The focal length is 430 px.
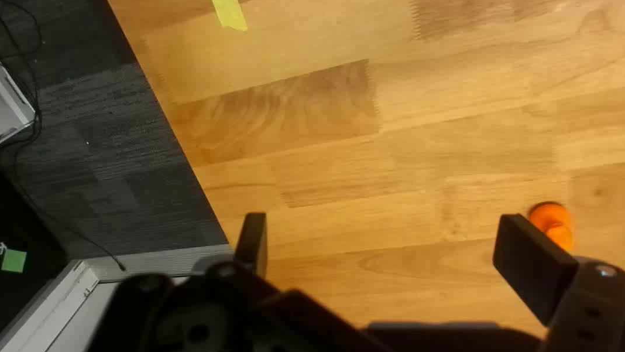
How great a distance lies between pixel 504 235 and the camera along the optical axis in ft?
0.514

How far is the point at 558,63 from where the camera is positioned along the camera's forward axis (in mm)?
372

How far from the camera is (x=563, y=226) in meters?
0.418

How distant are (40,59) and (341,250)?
49.14 inches

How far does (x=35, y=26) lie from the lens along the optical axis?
1246mm

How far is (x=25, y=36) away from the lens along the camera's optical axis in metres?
1.267

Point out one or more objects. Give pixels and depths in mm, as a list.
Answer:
- duck [549,218]: 430 mm

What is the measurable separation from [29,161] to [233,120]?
4.727 feet

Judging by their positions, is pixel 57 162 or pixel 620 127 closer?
pixel 620 127

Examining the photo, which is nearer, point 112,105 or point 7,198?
point 112,105

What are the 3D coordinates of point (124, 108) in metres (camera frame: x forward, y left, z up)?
(1.348, 0.594, 0.215)

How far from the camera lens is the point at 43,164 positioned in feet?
5.056

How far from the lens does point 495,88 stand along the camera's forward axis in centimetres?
39.3

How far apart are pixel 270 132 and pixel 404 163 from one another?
0.145 meters

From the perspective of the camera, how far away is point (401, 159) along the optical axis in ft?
1.467

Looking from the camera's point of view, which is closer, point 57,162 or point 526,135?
point 526,135

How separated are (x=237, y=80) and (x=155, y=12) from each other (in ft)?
0.320

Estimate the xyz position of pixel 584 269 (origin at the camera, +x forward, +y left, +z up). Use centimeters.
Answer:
(11.8, -7.3, -2.5)
